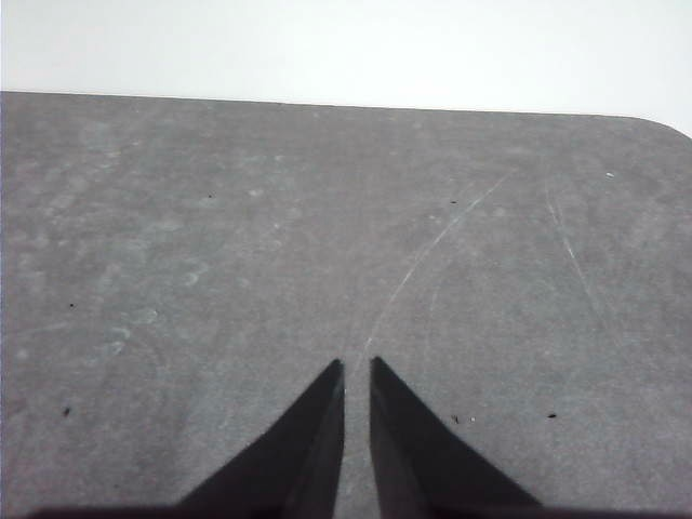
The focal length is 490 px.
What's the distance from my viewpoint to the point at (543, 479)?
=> Approx. 0.233 meters.
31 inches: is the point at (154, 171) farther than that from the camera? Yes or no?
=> No.
